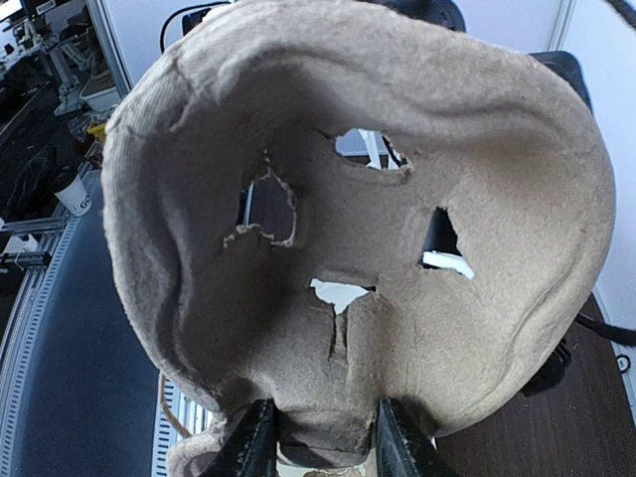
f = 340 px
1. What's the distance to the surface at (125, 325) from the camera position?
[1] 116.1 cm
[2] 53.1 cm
2
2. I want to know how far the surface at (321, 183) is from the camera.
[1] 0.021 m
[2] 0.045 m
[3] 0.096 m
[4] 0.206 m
3
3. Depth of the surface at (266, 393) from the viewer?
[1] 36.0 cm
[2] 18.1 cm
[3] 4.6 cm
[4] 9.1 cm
4
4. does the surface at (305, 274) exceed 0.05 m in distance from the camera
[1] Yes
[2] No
1
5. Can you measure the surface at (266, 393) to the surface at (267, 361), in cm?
1.0 cm.
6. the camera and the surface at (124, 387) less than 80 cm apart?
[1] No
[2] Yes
2
